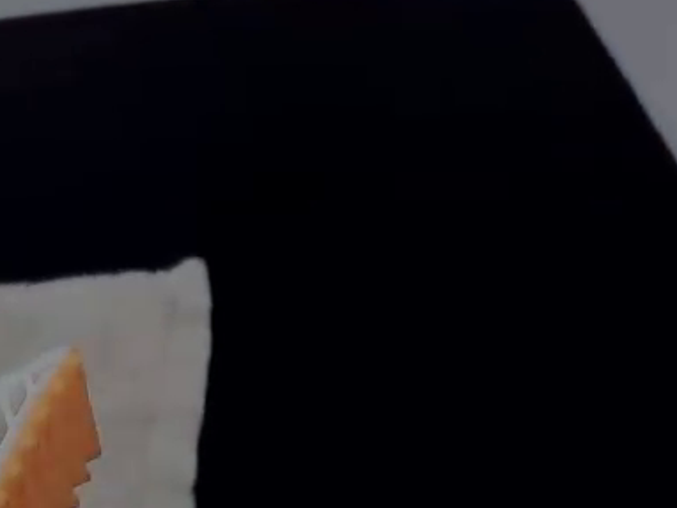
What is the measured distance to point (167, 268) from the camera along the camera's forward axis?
490mm

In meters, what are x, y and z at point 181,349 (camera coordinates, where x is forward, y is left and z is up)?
(0.431, 0.071, -0.043)

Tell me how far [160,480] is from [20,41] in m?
0.561

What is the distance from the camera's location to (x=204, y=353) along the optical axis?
42.8 cm

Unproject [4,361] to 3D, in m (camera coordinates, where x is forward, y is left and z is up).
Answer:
(0.423, 0.156, -0.051)

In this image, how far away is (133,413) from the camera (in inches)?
15.57

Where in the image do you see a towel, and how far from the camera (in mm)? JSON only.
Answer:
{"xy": [142, 432], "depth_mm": 386}

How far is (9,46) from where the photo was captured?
2.607 ft

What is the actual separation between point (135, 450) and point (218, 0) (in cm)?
56.4

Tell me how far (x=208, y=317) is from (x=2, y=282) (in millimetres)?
124

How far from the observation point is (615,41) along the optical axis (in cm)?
75.8

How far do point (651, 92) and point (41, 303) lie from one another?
1.474 ft

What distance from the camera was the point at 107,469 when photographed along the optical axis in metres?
0.368

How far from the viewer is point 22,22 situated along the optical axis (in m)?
0.850

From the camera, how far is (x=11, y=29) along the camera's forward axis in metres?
0.835
